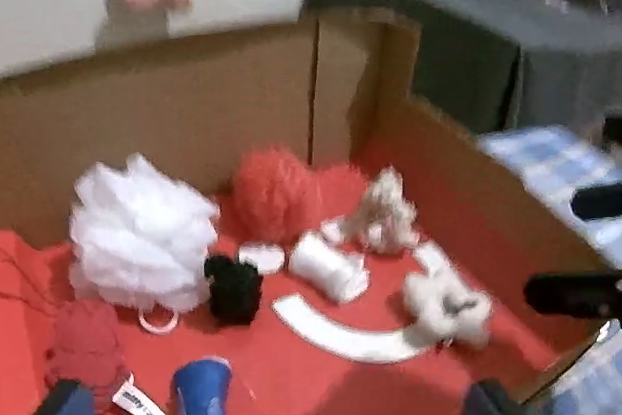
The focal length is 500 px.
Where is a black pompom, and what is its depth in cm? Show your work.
Location: (233, 283)
Edge pixels: (232, 259), (232, 324)
Apparent span = 324 − 259 = 65 px
Physical span ≈ 3.9 cm
Distance from the camera = focal length × physical span / apparent span = 500 × 3.9 / 65 = 30.0 cm
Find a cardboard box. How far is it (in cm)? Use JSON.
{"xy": [323, 85], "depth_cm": 37.7}
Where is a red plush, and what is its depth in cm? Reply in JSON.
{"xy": [274, 188], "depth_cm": 32.6}
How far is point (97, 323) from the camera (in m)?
0.263
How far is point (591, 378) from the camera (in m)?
0.275
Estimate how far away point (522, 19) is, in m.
0.840
